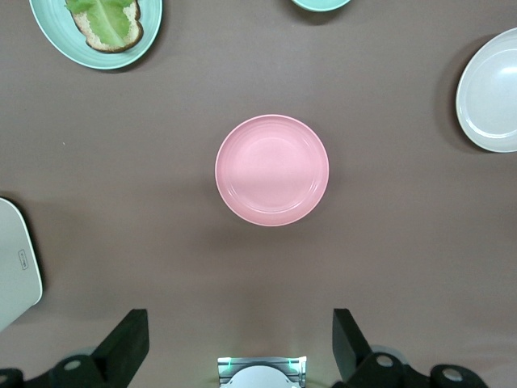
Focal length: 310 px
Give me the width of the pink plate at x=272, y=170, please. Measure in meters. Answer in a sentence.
To fit around the pink plate at x=272, y=170, the fingers should spread 0.200m.

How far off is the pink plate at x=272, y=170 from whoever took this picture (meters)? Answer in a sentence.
The distance between the lens and the pink plate at x=272, y=170 is 0.566m.

